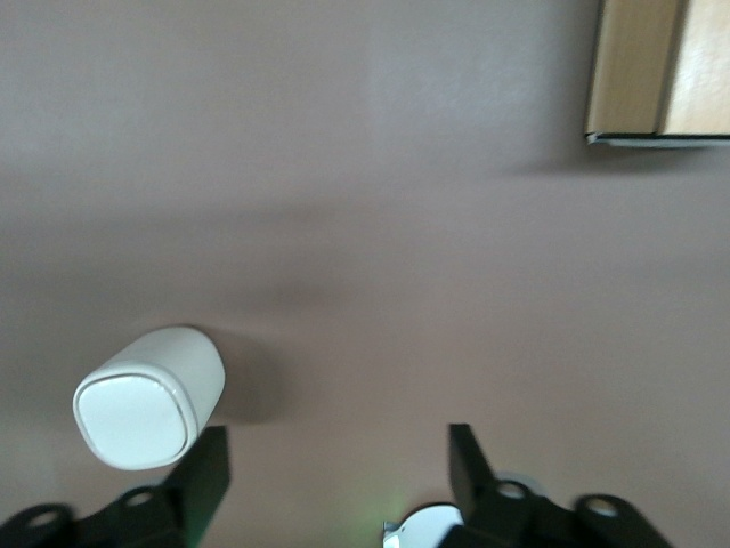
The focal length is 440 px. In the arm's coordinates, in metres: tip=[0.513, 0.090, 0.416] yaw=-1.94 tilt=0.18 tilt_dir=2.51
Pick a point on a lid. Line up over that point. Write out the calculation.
Lid: pixel (135, 421)
Going straight down, the gripper lands at: (378, 220)
Offset right in the image ≈ -0.269 m
Offset up in the image ≈ -0.195 m
Image right, in the arm's axes = (cos(yaw), sin(yaw)) = (cos(-1.94), sin(-1.94)) = (-0.361, -0.933)
Image up, in the arm's axes = (-sin(yaw), cos(yaw)) = (0.933, -0.361)
Move = offset right × image right + offset up × image up = -0.269 × (-0.361, -0.933) + (-0.195) × (0.933, -0.361) = (-0.085, 0.321) m
New position = tip + move = (0.513, 0.090) + (-0.085, 0.321) = (0.428, 0.411) m
Length of the move = √((-0.085)² + 0.321²) = 0.332 m
Already lined up (within 0.02 m)? 0.332 ≥ 0.02, so no
